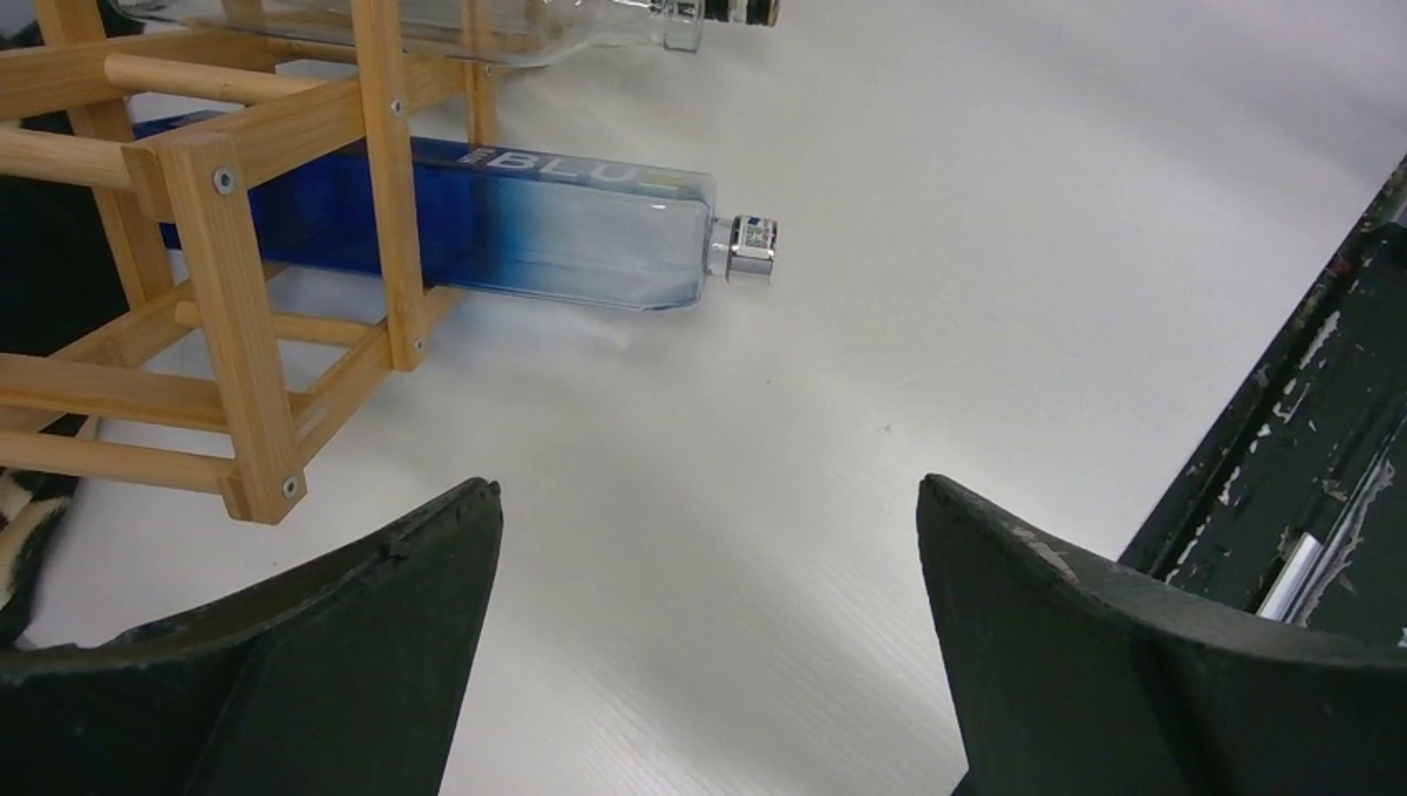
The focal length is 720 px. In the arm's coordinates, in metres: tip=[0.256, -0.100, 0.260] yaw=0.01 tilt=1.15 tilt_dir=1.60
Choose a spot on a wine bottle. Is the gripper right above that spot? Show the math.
Wine bottle: pixel (583, 231)
Where the gripper would land: (723, 557)
Gap right in the picture ≈ -0.065 m
Gap up in the picture ≈ 0.147 m
Picture right, in the arm's axes = (cos(yaw), sin(yaw)) = (cos(0.01), sin(0.01)) = (1.000, 0.010)
Picture up, in the arm's axes = (-sin(yaw), cos(yaw)) = (-0.010, 1.000)
Move = gap right * picture right + gap up * picture up = -0.065 * (1.000, 0.010) + 0.147 * (-0.010, 1.000) = (-0.066, 0.146) m
Goal = tip + move = (0.256, -0.100) + (-0.066, 0.146) = (0.190, 0.046) m
Length of the move = sqrt((-0.066)^2 + 0.146^2) = 0.160 m
Lined up (within 0.02 m)? 0.160 >= 0.02, so no
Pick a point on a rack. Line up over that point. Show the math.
Rack: pixel (178, 178)
Where the gripper would land: (723, 557)
Gap right in the picture ≈ -0.139 m
Gap up in the picture ≈ 0.084 m
Picture right, in the arm's axes = (cos(yaw), sin(yaw)) = (cos(0.01), sin(0.01)) = (1.000, 0.010)
Picture up, in the arm's axes = (-sin(yaw), cos(yaw)) = (-0.010, 1.000)
Move = gap right * picture right + gap up * picture up = -0.139 * (1.000, 0.010) + 0.084 * (-0.010, 1.000) = (-0.140, 0.083) m
Goal = tip + move = (0.256, -0.100) + (-0.140, 0.083) = (0.116, -0.017) m
Length of the move = sqrt((-0.140)^2 + 0.083^2) = 0.163 m
Lined up already (within 0.02 m)? 0.163 >= 0.02, so no
